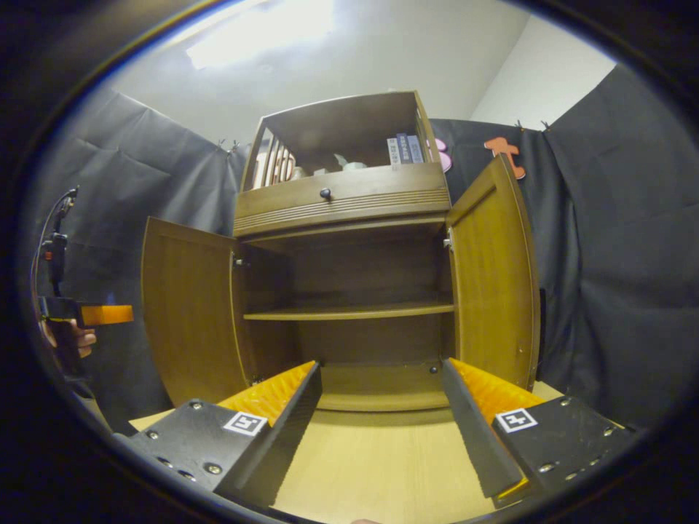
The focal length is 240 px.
depth to the shelf at (351, 313) ... 519 mm
the drawer at (342, 196) distance from lens ... 554 mm
farther object (the spot at pixel (372, 136) | the spot at pixel (514, 211)) ... the spot at pixel (372, 136)
distance camera to the spot at pixel (512, 326) ... 218 mm
